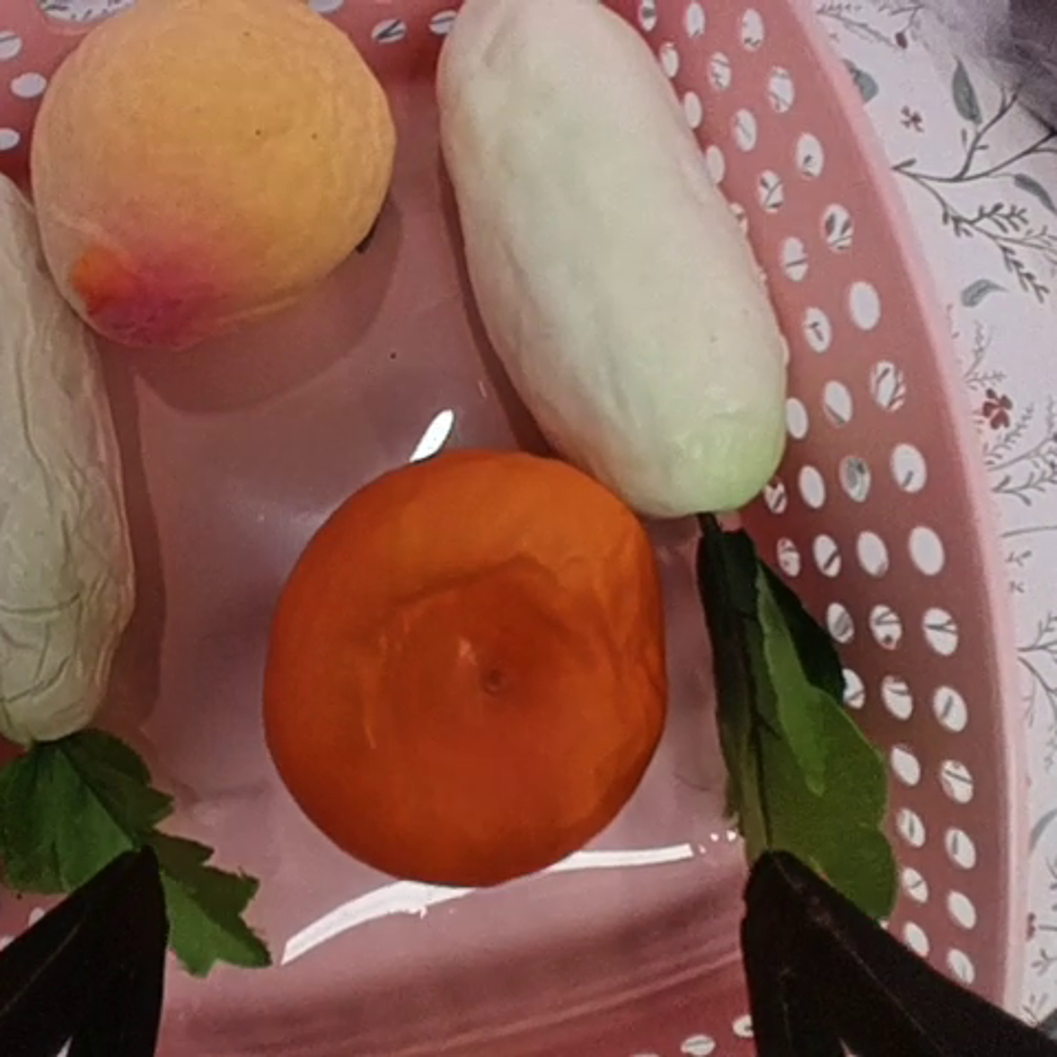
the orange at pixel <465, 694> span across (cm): 6.9
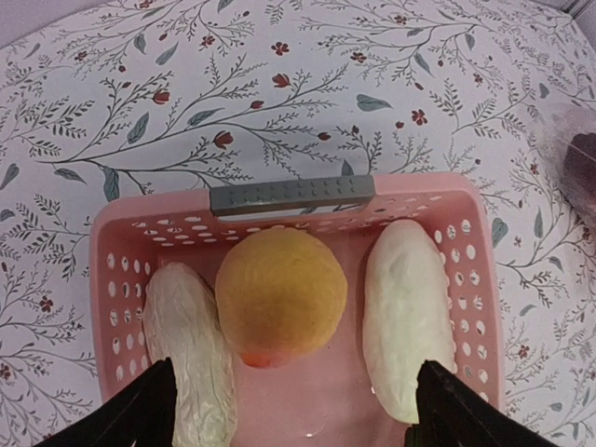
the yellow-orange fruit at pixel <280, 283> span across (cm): 7.0
